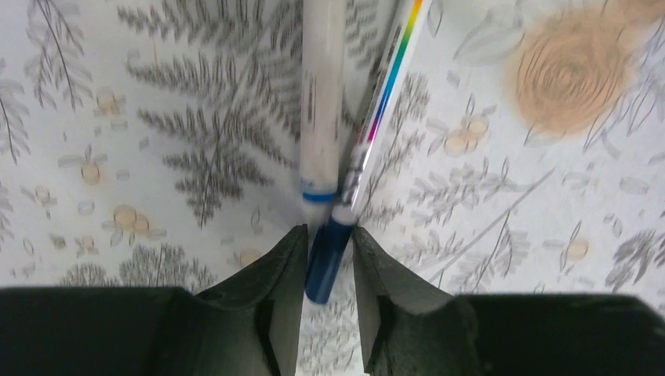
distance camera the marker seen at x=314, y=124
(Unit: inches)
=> 5.0 inches.
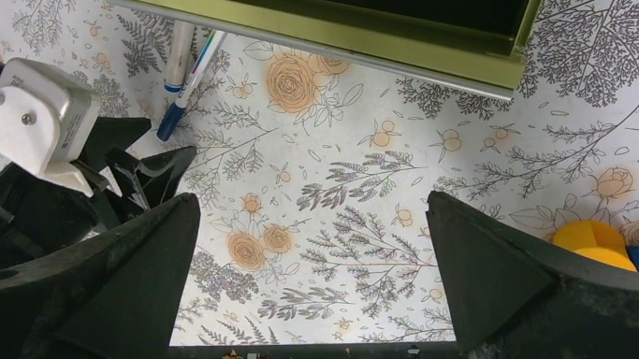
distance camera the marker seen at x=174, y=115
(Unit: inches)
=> 13.6 inches.
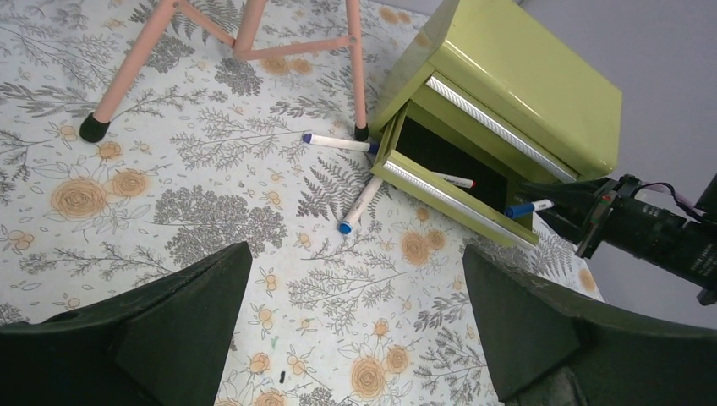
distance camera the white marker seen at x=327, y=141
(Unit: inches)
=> 18.6 inches.
